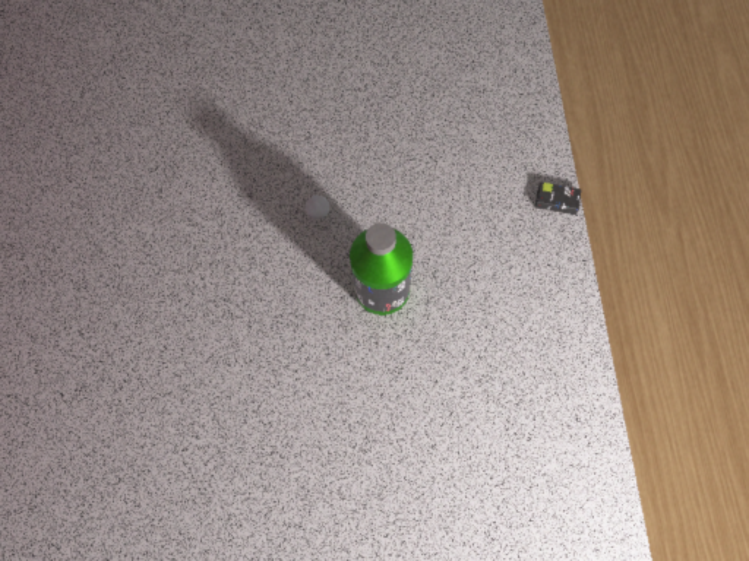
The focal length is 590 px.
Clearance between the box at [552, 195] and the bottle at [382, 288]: 0.193 m
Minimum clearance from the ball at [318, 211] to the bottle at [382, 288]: 0.086 m
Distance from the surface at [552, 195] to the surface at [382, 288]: 0.277 m
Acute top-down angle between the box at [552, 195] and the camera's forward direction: 74 deg
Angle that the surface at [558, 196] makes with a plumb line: 89 deg
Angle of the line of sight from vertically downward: 21 deg
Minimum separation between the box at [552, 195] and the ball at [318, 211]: 0.266 m
